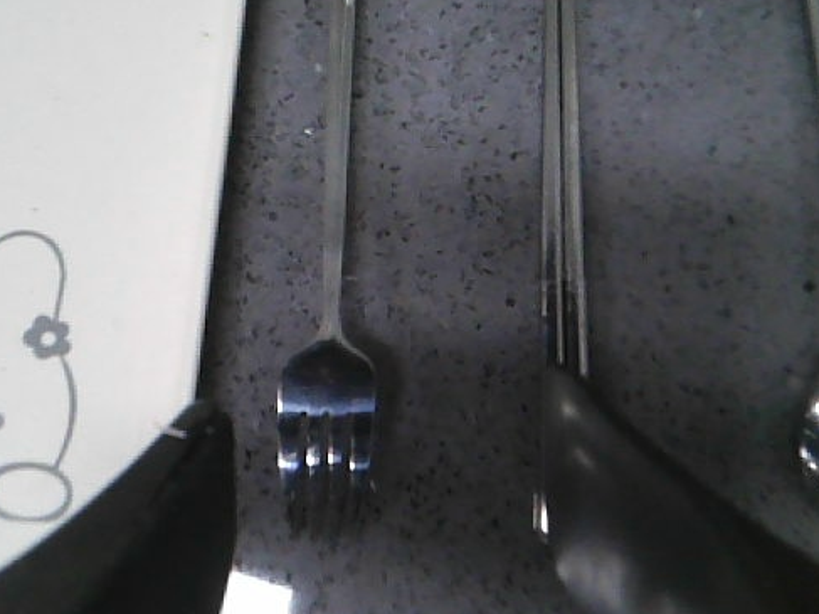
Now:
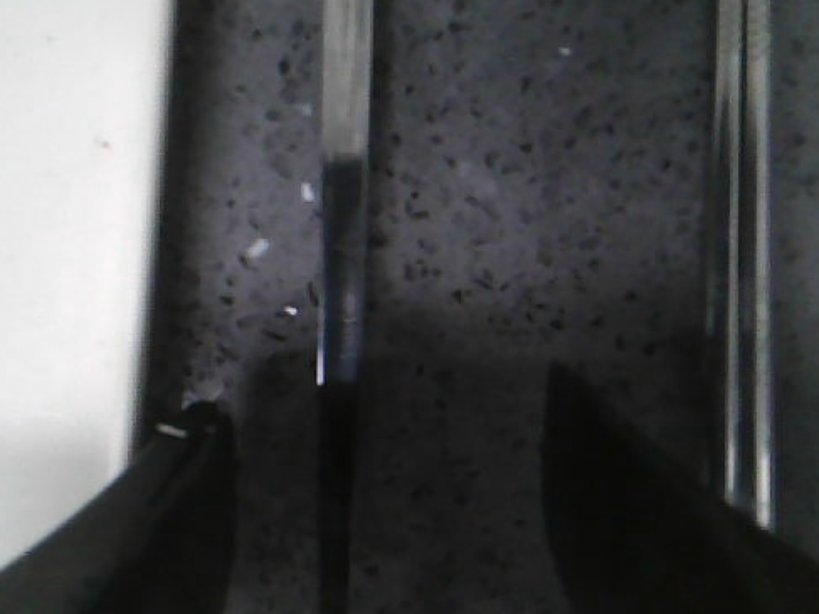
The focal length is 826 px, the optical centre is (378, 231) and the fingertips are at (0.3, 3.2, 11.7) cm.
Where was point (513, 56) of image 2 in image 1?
out of view
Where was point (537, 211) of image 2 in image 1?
[448, 80]
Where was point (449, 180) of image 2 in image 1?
[399, 63]
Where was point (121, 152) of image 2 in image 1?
[215, 39]
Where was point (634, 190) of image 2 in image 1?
[503, 70]
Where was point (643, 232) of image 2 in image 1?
[508, 93]
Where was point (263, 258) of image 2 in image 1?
[292, 102]
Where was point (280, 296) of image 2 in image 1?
[301, 123]
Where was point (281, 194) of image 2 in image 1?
[304, 68]
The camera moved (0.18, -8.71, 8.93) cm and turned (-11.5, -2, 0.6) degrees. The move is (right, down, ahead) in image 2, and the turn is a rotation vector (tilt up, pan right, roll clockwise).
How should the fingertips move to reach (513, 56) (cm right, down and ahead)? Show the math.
Match in image 1: out of view, so can't triangulate
Estimated depth ≈ 13.7 cm
Right of the camera = (x − centre x) × depth / focal length = (513 − 378) × 13.7 / 826 = 2.2 cm
Down from the camera = (y − centre y) × depth / focal length = (56 − 231) × 13.7 / 826 = -2.9 cm
Offset = (right, down, depth) − fingertips = (2.2, -2.9, 13.7) − (0.3, 3.2, 11.7) = (1.9, -6.1, 2.0) cm
Is that point where the fingertips would close? no
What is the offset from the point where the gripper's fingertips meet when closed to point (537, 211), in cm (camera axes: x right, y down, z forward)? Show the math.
Match in image 1: (448, 80)
Lens distortion: small
With the camera's turn undone = (448, 80) rotated by (11.5, 2, -0.6) degrees = (480, -102)
Parallax in y = -102 − 211 = -313 px
Pixels from centre = -102 − 231 = -333 px
Depth = (focal length × move down − pixels from centre × move ahead) / parallax = (826 × (-8.71) − (-333) × 8.93) / (-313) = (-7194.46 − (-2973.69)) / (-313) = -4220.77 / (-313) = 13.5 cm
Right of the camera = (x − centre x) × depth / focal length = (537 − 378) × 13.5 / 826 = 2.6 cm
Down from the camera = (y − centre y) × depth / focal length = (211 − 231) × 13.5 / 826 = -0.3 cm
Offset = (right, down, depth) − fingertips = (2.6, -0.3, 13.5) − (0.3, 3.2, 11.7) = (2.3, -3.5, 1.8) cm
Is that point where the fingertips would close? no
